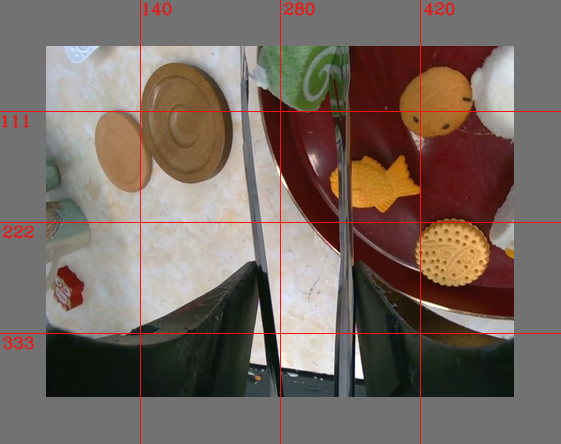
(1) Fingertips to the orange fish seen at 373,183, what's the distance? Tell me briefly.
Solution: Estimated at 9.9 centimeters.
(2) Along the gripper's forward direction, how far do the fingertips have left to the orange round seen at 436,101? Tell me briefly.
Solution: The orange round seen at 436,101: 10.5 centimeters.
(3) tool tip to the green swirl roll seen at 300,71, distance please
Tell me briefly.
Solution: I'd put it at 9.8 centimeters.
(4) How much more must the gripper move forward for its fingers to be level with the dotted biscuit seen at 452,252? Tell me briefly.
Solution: The dotted biscuit seen at 452,252 is 4.3 centimeters ahead.
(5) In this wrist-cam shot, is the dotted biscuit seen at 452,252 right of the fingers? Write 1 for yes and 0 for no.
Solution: 1
